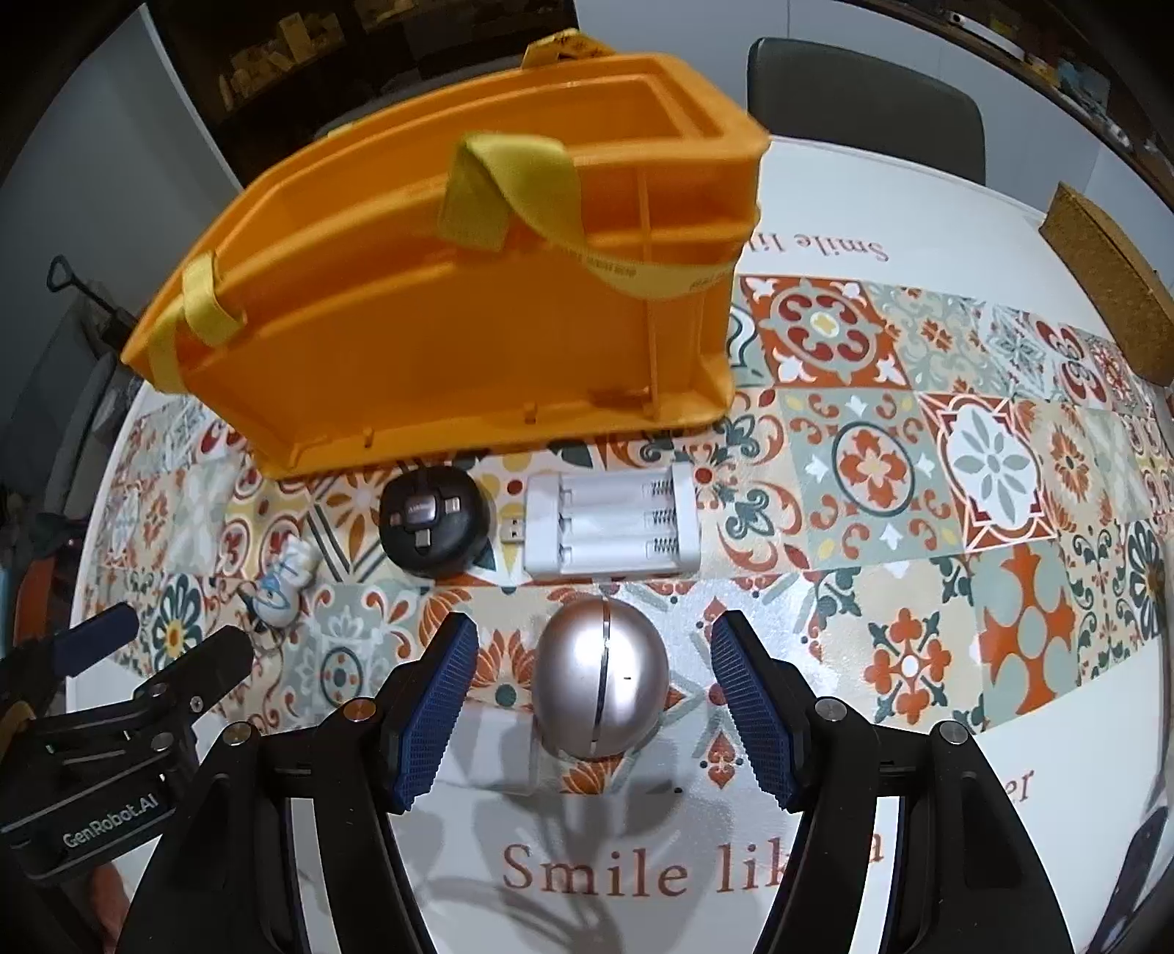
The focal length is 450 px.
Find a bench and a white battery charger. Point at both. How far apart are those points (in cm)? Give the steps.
Bench: at (843, 197), depth ~ 30.2 cm
White battery charger: at (613, 523), depth ~ 20.1 cm
Gap in the image plane ~ 37.1 cm
Depth gap = 30.2 - 20.1 = 10.1 cm
Distance = sqrt(gap in the image plane**2 + depth gap**2) = sqrt(37.1**2 + 10.1**2) = 38.5 cm
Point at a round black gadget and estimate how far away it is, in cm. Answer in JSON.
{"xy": [434, 519], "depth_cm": 19.1}
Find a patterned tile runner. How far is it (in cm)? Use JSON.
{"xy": [916, 456], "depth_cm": 19.8}
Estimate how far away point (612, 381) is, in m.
0.204
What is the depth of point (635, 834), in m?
0.152
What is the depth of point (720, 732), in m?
0.165
